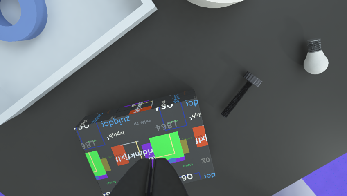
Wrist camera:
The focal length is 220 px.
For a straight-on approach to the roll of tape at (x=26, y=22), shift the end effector 12.4 centimeters to the left and 6.9 centimeters up.
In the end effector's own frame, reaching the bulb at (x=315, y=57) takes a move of 15.5 centimeters to the right, 3.6 centimeters up and 12.7 centimeters forward.
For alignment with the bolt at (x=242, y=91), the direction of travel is right.
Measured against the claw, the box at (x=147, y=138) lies left.
